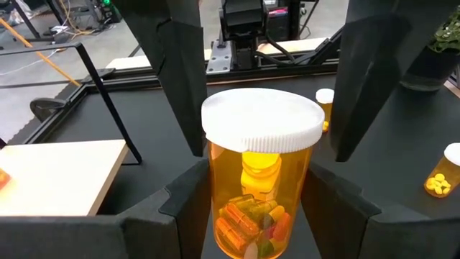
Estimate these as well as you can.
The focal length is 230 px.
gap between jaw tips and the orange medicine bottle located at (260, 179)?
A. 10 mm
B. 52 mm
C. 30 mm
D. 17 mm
C
